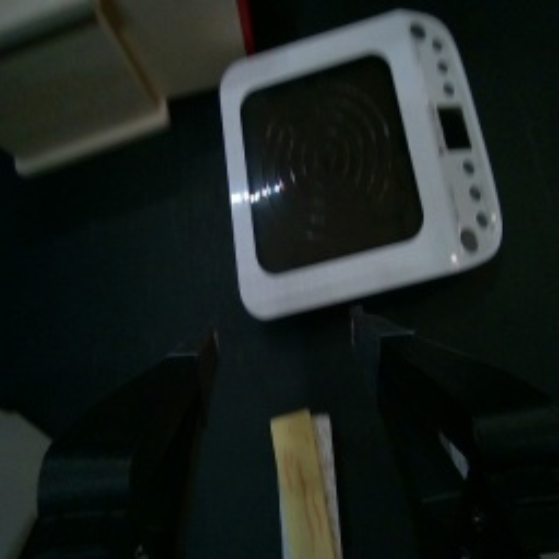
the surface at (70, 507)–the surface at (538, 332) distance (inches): 10.1
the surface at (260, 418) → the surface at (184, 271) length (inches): 4.0
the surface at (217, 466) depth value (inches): 9.3
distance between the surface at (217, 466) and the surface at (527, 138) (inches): 10.9
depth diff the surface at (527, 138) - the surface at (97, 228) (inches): -1.7
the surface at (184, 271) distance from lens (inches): 10.3
